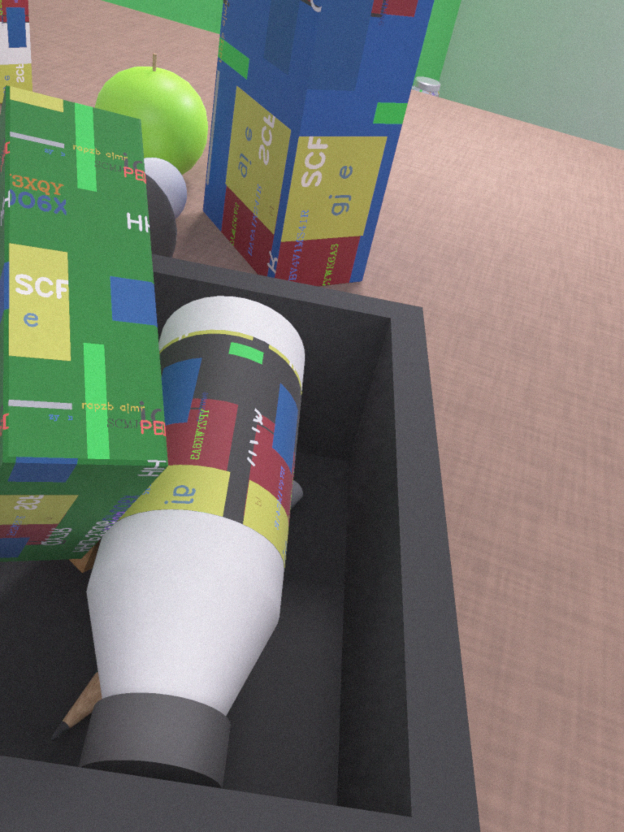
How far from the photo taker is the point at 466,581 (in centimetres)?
28.0

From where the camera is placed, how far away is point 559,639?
26.7cm

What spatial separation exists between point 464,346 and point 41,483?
31.1 cm

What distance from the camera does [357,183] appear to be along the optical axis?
1.318ft

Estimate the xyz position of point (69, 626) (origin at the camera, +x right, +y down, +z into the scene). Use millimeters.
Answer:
(-75, 66, 230)

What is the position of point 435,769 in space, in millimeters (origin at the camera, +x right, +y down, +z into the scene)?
(24, 67, 140)

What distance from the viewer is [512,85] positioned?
10.592 ft

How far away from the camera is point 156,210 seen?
0.35m

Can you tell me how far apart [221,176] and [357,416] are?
0.734 ft

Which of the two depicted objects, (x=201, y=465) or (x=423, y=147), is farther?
(x=423, y=147)

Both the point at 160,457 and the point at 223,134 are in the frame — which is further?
the point at 223,134

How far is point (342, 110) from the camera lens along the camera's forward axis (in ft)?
1.21

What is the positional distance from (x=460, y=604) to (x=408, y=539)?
9.9 cm

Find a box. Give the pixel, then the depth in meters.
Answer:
(74, 327), 0.142 meters

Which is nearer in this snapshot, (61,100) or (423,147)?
(61,100)

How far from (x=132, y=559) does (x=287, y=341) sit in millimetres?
86

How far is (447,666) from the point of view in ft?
0.52

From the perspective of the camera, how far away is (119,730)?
0.15 metres
